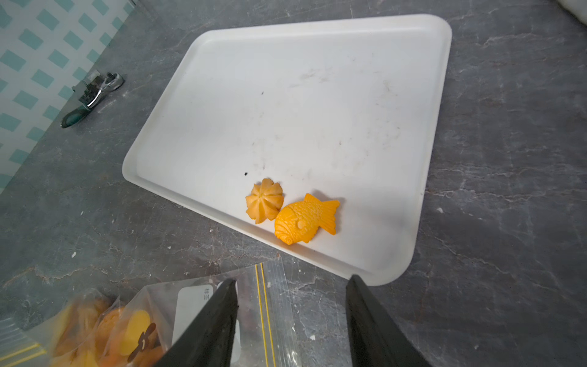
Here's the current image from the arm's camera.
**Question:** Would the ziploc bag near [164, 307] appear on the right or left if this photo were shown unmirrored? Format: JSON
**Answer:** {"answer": "left"}

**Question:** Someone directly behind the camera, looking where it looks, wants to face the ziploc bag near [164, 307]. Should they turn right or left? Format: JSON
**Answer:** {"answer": "left"}

